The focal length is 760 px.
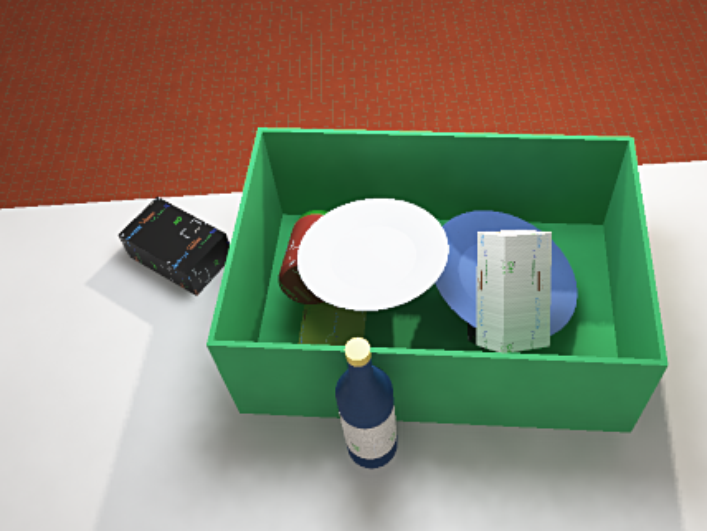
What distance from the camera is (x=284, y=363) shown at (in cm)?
104.9

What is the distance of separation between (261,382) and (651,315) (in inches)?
21.70

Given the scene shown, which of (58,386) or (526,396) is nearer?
(526,396)

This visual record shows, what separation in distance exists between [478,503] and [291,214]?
2.028 feet

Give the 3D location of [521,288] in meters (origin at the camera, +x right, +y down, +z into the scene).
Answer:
(0.236, 0.033, 1.065)

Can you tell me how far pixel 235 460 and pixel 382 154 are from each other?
0.535 meters

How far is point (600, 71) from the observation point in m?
2.532

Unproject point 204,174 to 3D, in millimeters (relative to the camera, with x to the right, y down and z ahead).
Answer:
(-463, -283, 2403)

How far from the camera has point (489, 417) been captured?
113.6cm

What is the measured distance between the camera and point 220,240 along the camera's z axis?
1.323 meters

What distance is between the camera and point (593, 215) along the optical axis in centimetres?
133.4

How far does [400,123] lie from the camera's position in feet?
8.089

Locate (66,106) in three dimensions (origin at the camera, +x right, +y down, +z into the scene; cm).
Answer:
(-96.2, -53.4, 262.5)

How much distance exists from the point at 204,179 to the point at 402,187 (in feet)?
3.953

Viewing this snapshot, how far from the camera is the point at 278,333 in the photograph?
50.40 inches

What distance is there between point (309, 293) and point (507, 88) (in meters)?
1.589

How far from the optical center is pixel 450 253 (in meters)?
1.233

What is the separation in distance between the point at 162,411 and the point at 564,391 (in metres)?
0.618

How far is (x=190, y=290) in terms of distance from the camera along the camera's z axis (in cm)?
133.4
